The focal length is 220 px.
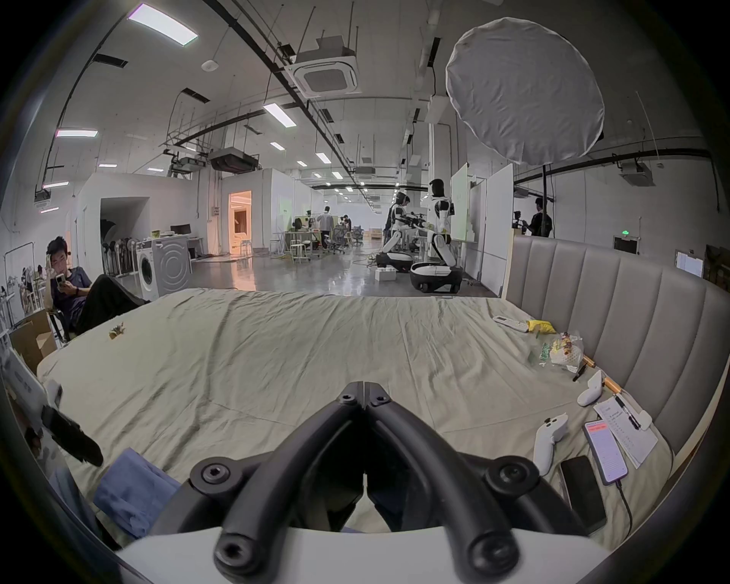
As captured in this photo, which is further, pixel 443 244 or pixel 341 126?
pixel 341 126

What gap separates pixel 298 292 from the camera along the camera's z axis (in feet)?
3.536

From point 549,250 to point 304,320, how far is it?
100.0 cm

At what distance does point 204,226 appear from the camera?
5.783 metres

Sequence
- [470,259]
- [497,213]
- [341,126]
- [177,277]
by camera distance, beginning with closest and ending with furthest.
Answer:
[177,277]
[497,213]
[470,259]
[341,126]

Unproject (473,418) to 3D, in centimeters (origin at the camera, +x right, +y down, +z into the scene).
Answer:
(20.4, 23.8, 33.1)

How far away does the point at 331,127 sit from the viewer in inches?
237.74

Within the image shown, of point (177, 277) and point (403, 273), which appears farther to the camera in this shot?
point (403, 273)

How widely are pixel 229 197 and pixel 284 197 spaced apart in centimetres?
206.9

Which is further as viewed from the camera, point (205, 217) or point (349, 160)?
point (349, 160)

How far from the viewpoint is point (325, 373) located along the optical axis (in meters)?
0.475

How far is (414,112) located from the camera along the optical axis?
4886 millimetres

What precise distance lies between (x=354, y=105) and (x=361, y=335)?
7.239 metres

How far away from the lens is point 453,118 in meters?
4.606

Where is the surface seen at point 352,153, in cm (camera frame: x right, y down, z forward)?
(-48.9, -522.1, 702.2)

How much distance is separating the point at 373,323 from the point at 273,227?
702.4 centimetres

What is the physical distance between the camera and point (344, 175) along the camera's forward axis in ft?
23.590

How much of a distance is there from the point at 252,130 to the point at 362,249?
556.6cm

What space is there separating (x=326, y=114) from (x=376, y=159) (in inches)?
99.37

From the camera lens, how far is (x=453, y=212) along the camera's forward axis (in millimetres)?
2622

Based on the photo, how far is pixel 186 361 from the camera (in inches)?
17.01

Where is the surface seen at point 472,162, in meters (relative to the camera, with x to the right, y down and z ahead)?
(3.327, -4.024, 5.363)

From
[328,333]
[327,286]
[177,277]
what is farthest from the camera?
[327,286]
